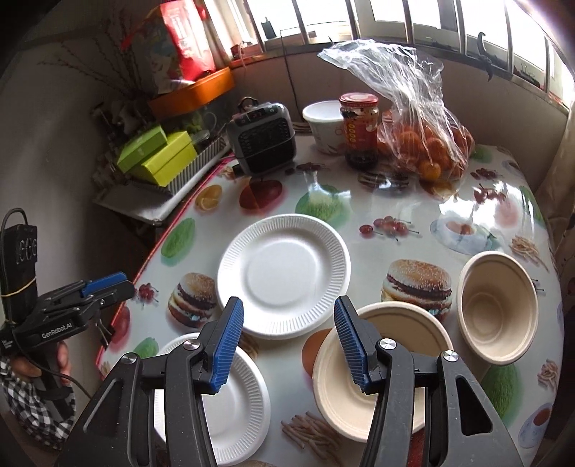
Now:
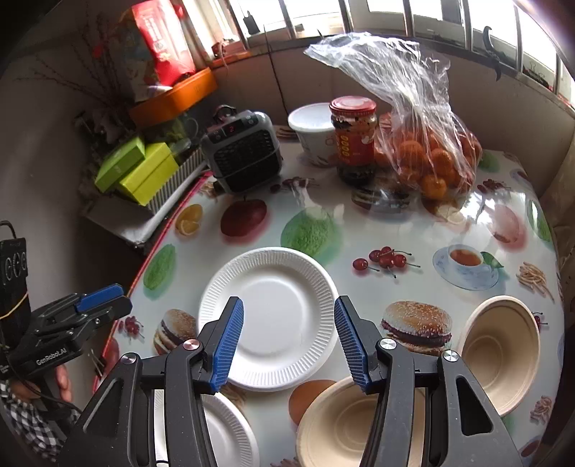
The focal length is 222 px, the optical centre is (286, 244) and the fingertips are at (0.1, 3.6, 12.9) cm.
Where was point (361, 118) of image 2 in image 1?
[366, 109]
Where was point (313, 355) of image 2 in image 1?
[326, 303]
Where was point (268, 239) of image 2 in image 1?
[284, 209]
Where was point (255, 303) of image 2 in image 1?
[271, 260]
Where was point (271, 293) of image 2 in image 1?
[287, 252]
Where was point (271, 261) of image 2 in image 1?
[287, 225]
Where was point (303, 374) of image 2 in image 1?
[316, 319]
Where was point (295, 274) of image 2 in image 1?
[309, 235]
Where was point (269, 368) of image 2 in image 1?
[284, 317]
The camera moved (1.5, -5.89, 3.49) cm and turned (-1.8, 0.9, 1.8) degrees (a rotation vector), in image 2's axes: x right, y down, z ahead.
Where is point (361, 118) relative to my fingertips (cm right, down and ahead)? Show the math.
In image 1: (366, 109)
Lens distortion: too large to triangulate
Depth: about 24.2 cm
Right of the camera: about 9.7 cm
Down from the camera: about -16.3 cm
Offset = (right, down, depth) - fingertips = (9.7, -16.3, 24.2) - (0.1, 3.6, 12.9) = (9.6, -19.9, 11.3) cm
Would the fingertips close on that exact spot? no
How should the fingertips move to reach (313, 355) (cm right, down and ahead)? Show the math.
In image 1: (326, 303)
Lens distortion: too large to triangulate
Depth: about 20.8 cm
Right of the camera: about 2.8 cm
Down from the camera: about 11.5 cm
Offset = (right, down, depth) - fingertips = (2.8, 11.5, 20.8) - (0.1, 3.6, 12.9) = (2.7, 7.9, 7.9) cm
Would the fingertips close on that exact spot? no
